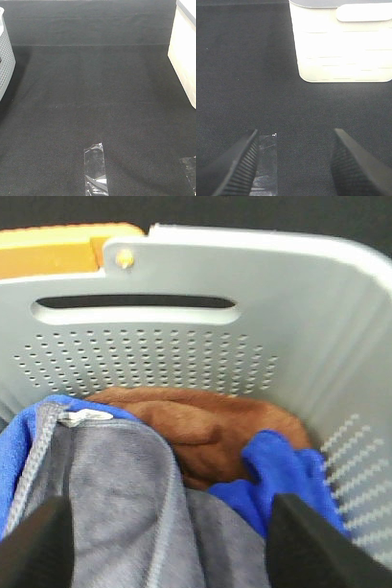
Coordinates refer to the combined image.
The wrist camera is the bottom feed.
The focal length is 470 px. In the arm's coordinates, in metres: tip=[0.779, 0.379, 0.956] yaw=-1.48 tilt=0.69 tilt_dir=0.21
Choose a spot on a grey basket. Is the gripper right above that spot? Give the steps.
Grey basket: at (324, 321)
Where the gripper would land: (186, 547)
Offset right in the picture ≈ 0.069 m
Offset up in the picture ≈ 0.105 m
Picture right, in the arm's axes = (cos(yaw), sin(yaw)) = (cos(-1.48), sin(-1.48)) = (0.091, -0.996)
Picture up, in the arm's axes = (-sin(yaw), cos(yaw)) = (0.996, 0.091)
Move = offset right · picture right + offset up · picture up = 0.069 · (0.091, -0.996) + 0.105 · (0.996, 0.091) = (0.111, -0.059) m
Goal = tip + move = (0.779, 0.379) + (0.111, -0.059) = (0.890, 0.320) m
Length of the move = √(0.111² + (-0.059)²) = 0.126 m
Lined up (within 0.02 m)? 0.126 ≥ 0.02, so no
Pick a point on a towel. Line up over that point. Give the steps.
Towel: at (115, 482)
Where the gripper would land: (186, 547)
Offset right in the picture ≈ -0.041 m
Offset up in the picture ≈ 0.036 m
Picture right, in the arm's axes = (cos(yaw), sin(yaw)) = (cos(-1.48), sin(-1.48)) = (0.091, -0.996)
Picture up, in the arm's axes = (-sin(yaw), cos(yaw)) = (0.996, 0.091)
Move = offset right · picture right + offset up · picture up = -0.041 · (0.091, -0.996) + 0.036 · (0.996, 0.091) = (0.032, 0.044) m
Goal = tip + move = (0.779, 0.379) + (0.032, 0.044) = (0.811, 0.423) m
Length of the move = √(0.032² + 0.044²) = 0.054 m
Lined up before moving (within 0.02 m)? 0.054 ≥ 0.02, so no
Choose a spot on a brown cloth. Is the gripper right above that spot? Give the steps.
Brown cloth: at (200, 420)
Where the gripper would land: (186, 547)
Offset right in the picture ≈ 0.008 m
Offset up in the picture ≈ 0.079 m
Picture right, in the arm's axes = (cos(yaw), sin(yaw)) = (cos(-1.48), sin(-1.48)) = (0.091, -0.996)
Picture up, in the arm's axes = (-sin(yaw), cos(yaw)) = (0.996, 0.091)
Move = offset right · picture right + offset up · picture up = 0.008 · (0.091, -0.996) + 0.079 · (0.996, 0.091) = (0.079, -0.001) m
Goal = tip + move = (0.779, 0.379) + (0.079, -0.001) = (0.858, 0.378) m
Length of the move = √(0.079² + (-0.001)²) = 0.079 m
Lined up (within 0.02 m)? 0.079 ≥ 0.02, so no
